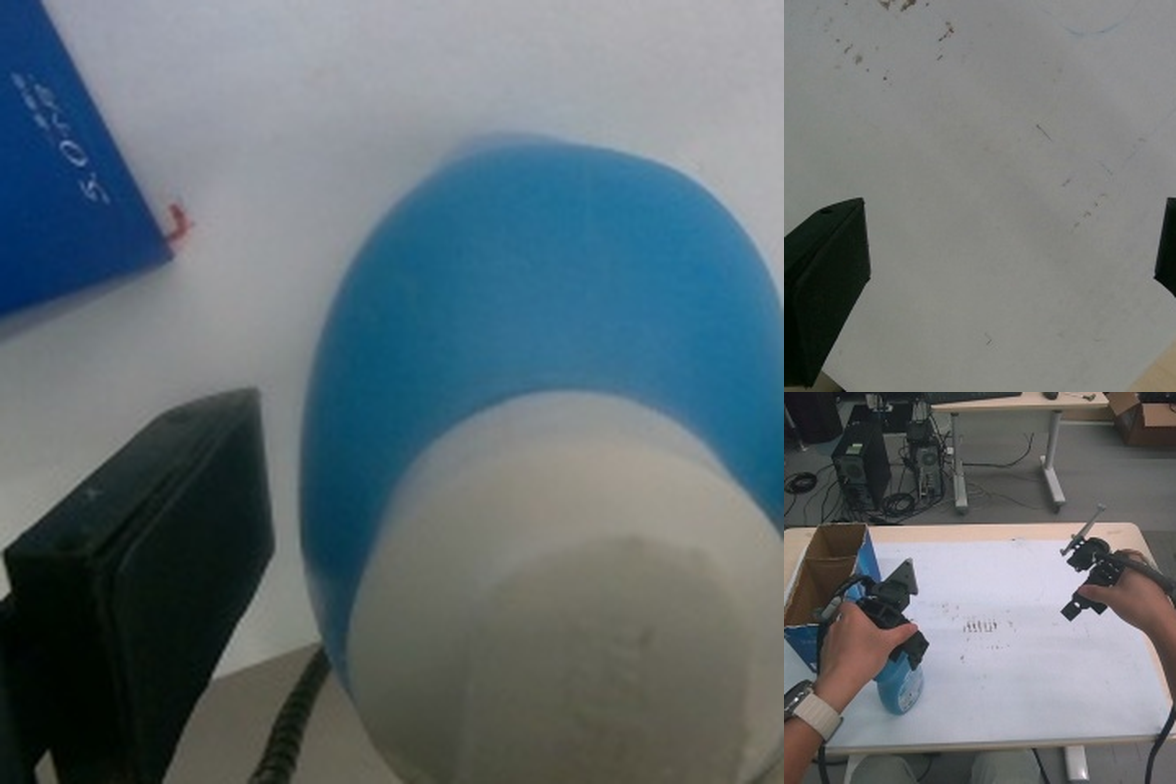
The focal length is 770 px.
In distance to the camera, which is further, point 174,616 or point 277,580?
point 277,580

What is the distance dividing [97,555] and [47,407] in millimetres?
210

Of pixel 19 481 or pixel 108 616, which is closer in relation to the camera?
pixel 108 616

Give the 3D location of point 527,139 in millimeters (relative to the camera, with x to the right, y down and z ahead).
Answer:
(39, -73, 216)

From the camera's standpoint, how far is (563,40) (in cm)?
20.9

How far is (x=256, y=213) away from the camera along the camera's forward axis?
0.23 m

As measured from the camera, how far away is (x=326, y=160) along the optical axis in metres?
0.23

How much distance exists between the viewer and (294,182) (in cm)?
22.9

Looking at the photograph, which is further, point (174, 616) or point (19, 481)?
point (19, 481)

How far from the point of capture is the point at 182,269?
0.790 ft

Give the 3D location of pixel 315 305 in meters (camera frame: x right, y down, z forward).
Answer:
(-0.023, -0.027, 0.240)

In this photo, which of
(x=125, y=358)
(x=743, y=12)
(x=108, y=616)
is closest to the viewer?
(x=108, y=616)

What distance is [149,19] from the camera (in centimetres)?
22.0

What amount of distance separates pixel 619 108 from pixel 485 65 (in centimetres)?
4.0

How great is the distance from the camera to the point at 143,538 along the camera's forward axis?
72 mm

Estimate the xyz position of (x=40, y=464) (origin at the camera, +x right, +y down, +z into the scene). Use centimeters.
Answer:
(-11.4, 2.4, 26.6)

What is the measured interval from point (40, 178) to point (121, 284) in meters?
0.04

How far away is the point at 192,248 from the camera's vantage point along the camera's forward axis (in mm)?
238

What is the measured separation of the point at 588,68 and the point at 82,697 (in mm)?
201

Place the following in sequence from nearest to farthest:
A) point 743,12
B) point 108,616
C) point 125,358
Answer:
point 108,616 → point 743,12 → point 125,358

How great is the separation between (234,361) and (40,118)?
0.279 ft

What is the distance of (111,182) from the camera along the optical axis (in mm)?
219

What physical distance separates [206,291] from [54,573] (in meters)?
0.18
